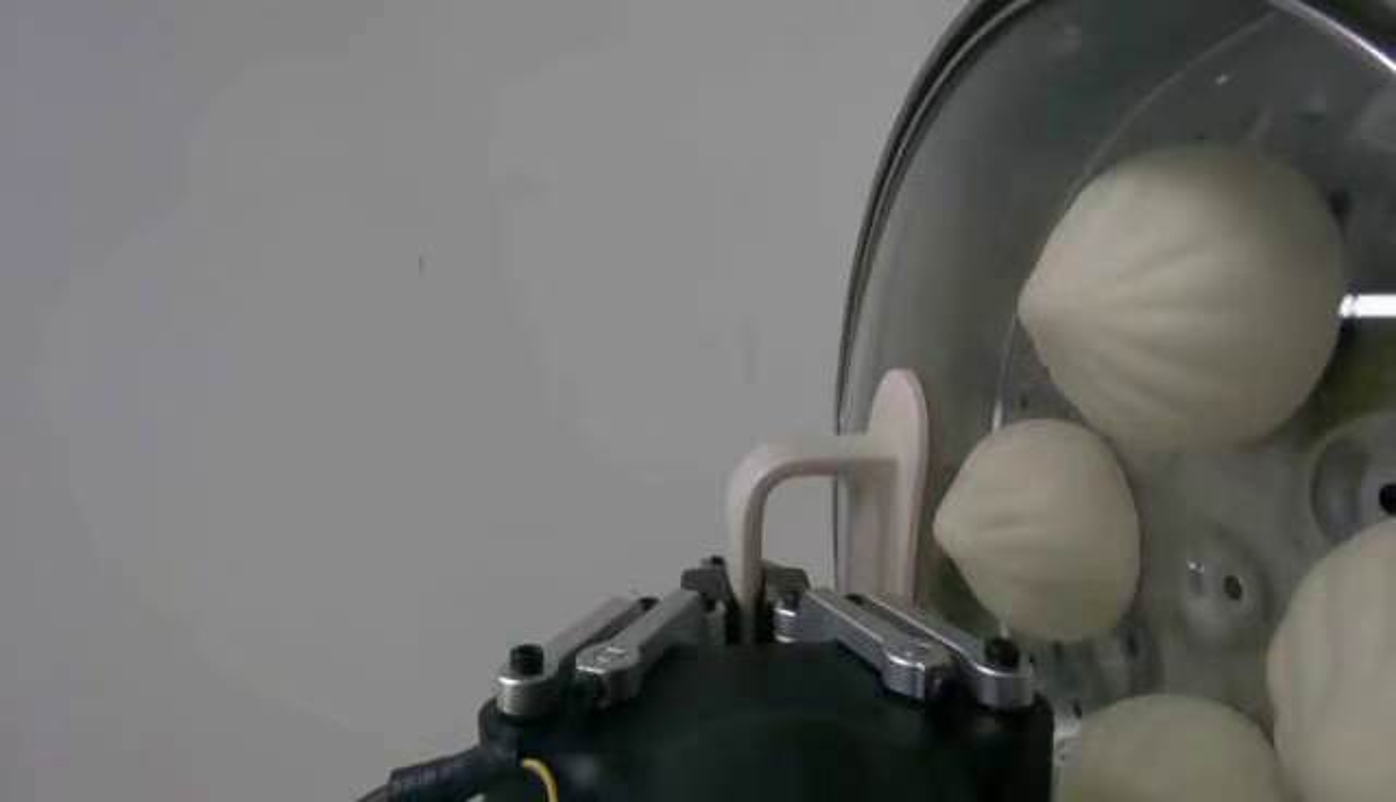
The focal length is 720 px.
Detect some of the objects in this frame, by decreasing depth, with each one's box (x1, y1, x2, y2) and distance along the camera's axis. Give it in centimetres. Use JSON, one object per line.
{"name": "white steamed bun", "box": [934, 421, 1139, 641], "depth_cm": 23.1}
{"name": "white steamed bun", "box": [1058, 695, 1289, 802], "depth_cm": 17.0}
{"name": "white steamed bun", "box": [1019, 144, 1344, 449], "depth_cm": 16.0}

